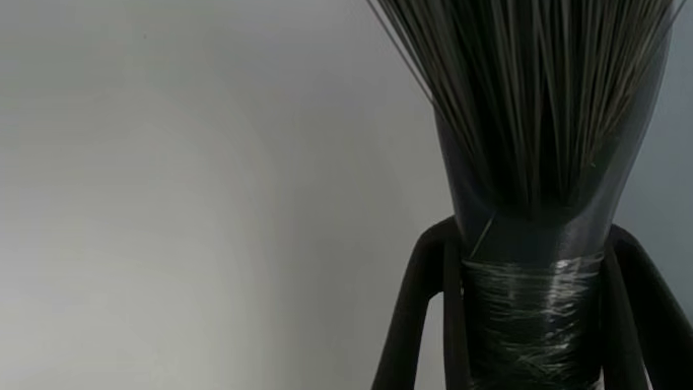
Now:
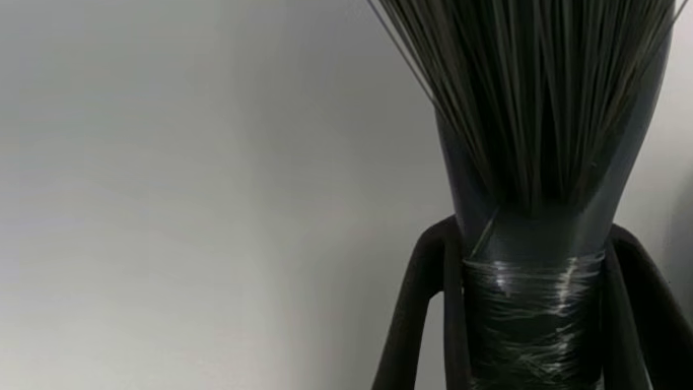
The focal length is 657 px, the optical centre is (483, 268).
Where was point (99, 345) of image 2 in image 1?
[24, 221]
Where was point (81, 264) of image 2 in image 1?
out of view
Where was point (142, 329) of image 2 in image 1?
[59, 202]
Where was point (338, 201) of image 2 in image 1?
[208, 73]
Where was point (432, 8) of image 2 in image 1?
on the gripper
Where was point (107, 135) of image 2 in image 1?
out of view
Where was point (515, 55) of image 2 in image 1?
on the gripper
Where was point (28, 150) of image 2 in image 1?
out of view
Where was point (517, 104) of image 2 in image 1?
on the gripper
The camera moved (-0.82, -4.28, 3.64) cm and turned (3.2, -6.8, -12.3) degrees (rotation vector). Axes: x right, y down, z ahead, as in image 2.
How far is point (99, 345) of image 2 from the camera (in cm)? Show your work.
In image 1: (24, 221)
Lens distortion: small
Corrected for the turn = (24, 221) rotated by (-3.2, 6.8, 12.3) degrees = (148, 178)
Shift in y = 178 - 345 = -167 px
Pixels from centre = 178 - 268 = -90 px
Depth = (focal length · move down - pixels from centre · move ahead) / shift = (657 · (-4.28) - (-90) · 3.64) / (-167) = (-2811.96 - (-327.6)) / (-167) = -2484.36 / (-167) = 14.9 cm
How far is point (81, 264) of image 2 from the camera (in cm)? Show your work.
In image 1: out of view, so can't triangulate
Estimated depth ≈ 14.9 cm
